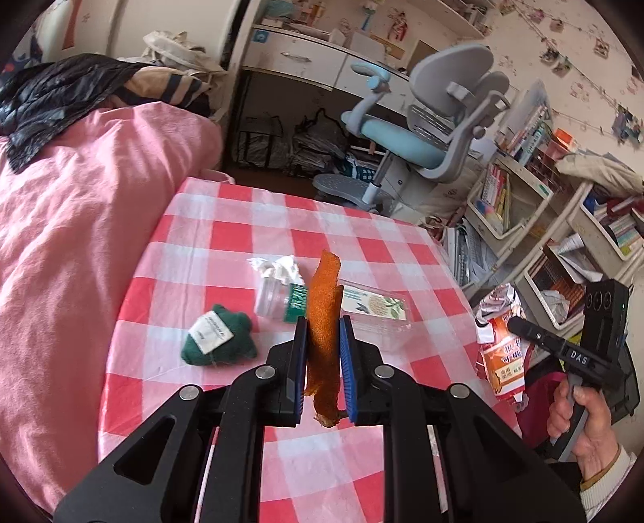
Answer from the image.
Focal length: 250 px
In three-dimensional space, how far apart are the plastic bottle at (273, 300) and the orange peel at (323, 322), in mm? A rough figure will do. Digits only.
117
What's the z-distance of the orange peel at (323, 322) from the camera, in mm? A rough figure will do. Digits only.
114
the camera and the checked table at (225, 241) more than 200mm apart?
yes
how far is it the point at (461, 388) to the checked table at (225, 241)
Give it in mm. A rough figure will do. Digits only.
298
